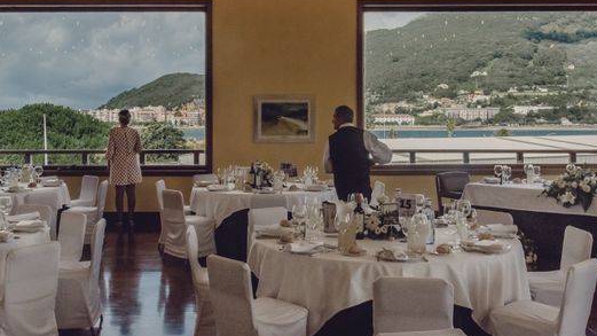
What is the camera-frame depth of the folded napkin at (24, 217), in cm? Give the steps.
Edge pixels: (7, 219), (40, 214)
Physical span across the line of sight: about 28.1 cm
Apparent span = sqrt((40 - 7)^2 + (219 - 214)^2) = 33 px
Focal length: about 680 px
Depth = focal length * physical span / apparent span = 680 * 28.1 / 33 = 579.0 cm
